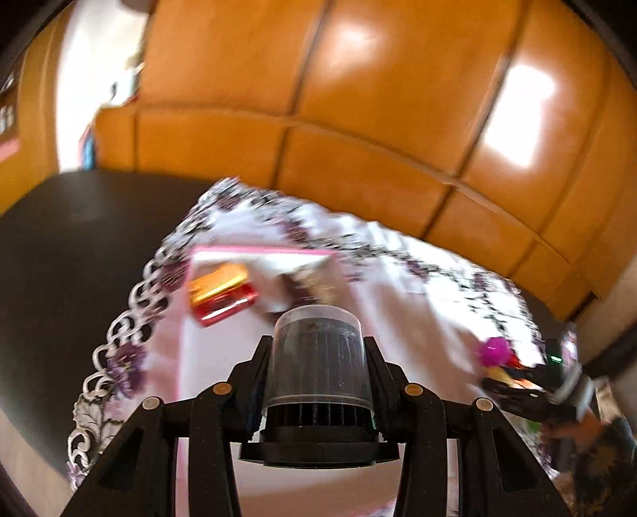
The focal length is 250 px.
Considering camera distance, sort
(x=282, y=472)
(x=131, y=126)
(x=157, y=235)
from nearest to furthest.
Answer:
(x=282, y=472), (x=157, y=235), (x=131, y=126)

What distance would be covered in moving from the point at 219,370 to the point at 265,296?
103mm

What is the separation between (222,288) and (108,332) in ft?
0.46

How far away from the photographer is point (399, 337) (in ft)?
0.95

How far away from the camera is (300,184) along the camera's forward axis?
487mm

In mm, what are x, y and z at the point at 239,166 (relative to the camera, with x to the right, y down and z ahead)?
(-163, -236, 461)

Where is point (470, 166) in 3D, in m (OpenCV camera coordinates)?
(0.338, -0.245, 0.416)

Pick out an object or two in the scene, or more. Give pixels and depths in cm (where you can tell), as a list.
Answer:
- dark table [59,254]
- clear-capped black ribbed cylinder [317,358]
- pink box [254,250]: 28.8 cm

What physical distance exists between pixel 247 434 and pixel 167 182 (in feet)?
1.69

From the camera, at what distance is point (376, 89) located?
0.34 meters

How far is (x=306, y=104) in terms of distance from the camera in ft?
1.22

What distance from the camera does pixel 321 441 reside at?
0.06 metres

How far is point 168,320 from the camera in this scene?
0.715 feet

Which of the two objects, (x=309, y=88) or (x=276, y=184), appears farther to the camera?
(x=276, y=184)

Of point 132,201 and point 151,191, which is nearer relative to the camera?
point 132,201

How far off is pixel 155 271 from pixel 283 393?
262 millimetres

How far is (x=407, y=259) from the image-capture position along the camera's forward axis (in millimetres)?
427

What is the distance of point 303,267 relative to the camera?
319mm
